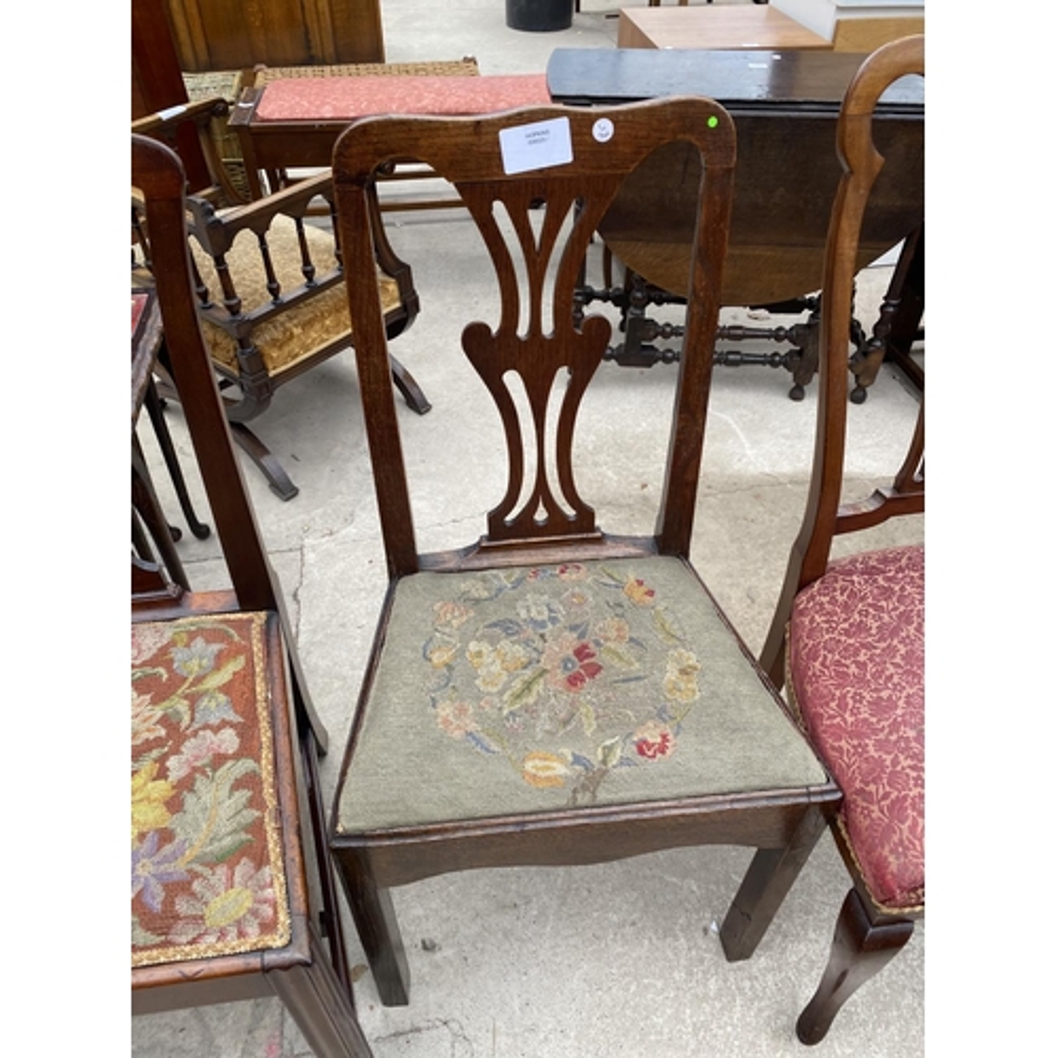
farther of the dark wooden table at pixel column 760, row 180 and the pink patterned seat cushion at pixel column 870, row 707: dark wooden table
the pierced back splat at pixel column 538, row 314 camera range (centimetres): 105.7
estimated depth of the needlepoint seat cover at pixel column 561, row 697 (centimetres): 103.8
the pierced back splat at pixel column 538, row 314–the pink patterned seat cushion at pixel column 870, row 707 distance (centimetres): 52.4
